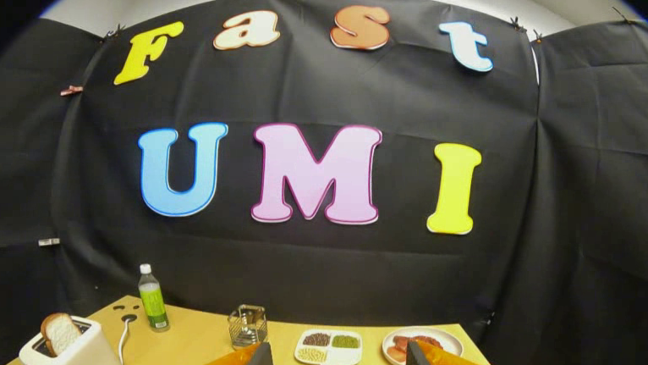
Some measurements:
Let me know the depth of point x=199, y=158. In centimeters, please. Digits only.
79.5

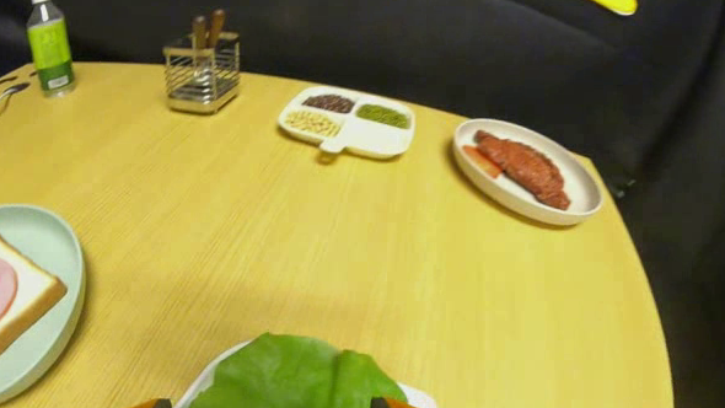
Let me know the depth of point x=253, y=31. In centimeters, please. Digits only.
61.6

